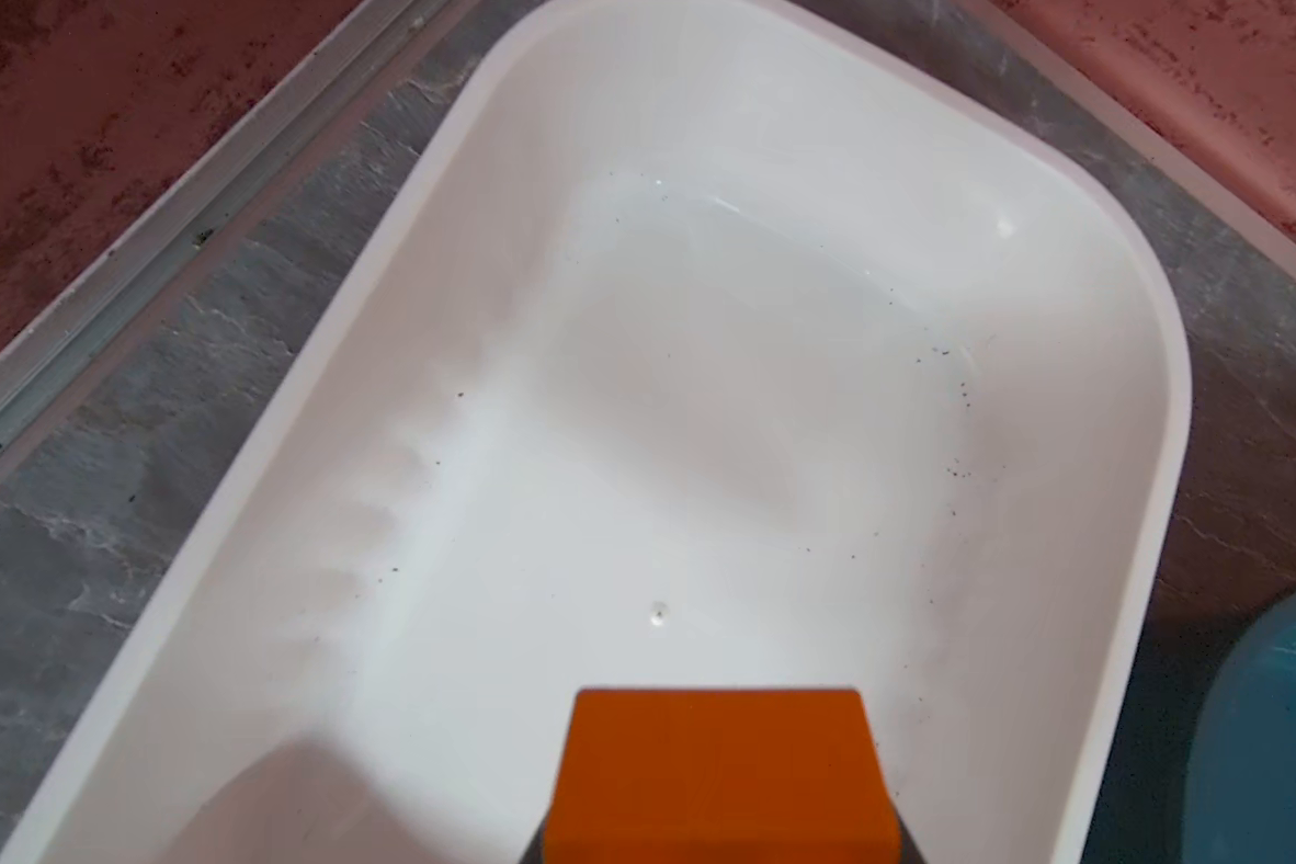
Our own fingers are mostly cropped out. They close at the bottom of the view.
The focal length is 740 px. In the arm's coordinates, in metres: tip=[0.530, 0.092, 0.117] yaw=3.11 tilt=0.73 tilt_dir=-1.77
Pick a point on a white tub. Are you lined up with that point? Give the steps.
White tub: pixel (734, 398)
Going straight down, the gripper lands at: (708, 842)
Gap right in the picture ≈ 0.022 m
Gap up in the picture ≈ 0.081 m
Picture right, in the arm's axes = (cos(yaw), sin(yaw)) = (cos(3.11), sin(3.11)) = (-1.000, 0.032)
Picture up, in the arm's axes = (-sin(yaw), cos(yaw)) = (-0.032, -1.000)
Move = gap right * picture right + gap up * picture up = 0.022 * (-1.000, 0.032) + 0.081 * (-0.032, -1.000) = (-0.025, -0.080) m
Goal = tip + move = (0.530, 0.092) + (-0.025, -0.080) = (0.505, 0.012) m
Distance to move = sqrt((-0.025)^2 + (-0.080)^2) = 0.084 m
Lined up (within 0.02 m)? 0.084 >= 0.02, so no
